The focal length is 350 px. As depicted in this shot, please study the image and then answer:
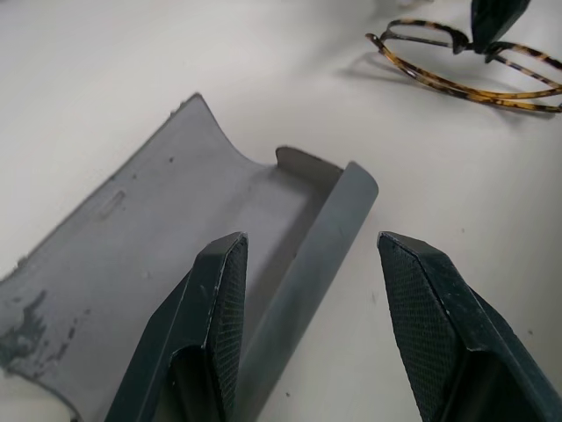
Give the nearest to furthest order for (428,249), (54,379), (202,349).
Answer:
(202,349)
(428,249)
(54,379)

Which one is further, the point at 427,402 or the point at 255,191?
the point at 255,191

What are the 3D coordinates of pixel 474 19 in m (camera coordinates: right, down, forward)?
(0.118, -0.118, 0.210)

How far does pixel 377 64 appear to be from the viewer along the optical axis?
248 millimetres

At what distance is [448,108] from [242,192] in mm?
140

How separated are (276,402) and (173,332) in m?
0.09

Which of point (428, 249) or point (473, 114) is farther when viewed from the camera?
point (473, 114)

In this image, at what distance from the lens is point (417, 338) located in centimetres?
7.7

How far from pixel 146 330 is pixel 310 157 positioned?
0.13 meters

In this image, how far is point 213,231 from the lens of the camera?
0.602 ft

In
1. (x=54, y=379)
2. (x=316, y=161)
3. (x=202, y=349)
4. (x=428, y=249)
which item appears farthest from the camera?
(x=316, y=161)

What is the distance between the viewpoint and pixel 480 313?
6.5 centimetres

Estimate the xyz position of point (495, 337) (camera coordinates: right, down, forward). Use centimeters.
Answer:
(3.8, 2.2, 6.1)

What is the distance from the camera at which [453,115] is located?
214 millimetres

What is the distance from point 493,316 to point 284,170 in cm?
14.7

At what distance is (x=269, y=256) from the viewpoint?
0.17 meters

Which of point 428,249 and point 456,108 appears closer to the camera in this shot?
point 428,249

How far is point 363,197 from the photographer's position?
0.16 meters

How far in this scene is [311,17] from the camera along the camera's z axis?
0.29 metres

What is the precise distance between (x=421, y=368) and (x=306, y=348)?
0.233 feet

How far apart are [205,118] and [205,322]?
0.15 metres

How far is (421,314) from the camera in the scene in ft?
0.24

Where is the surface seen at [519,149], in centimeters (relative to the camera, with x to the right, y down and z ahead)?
(13.5, -3.6, 19.5)
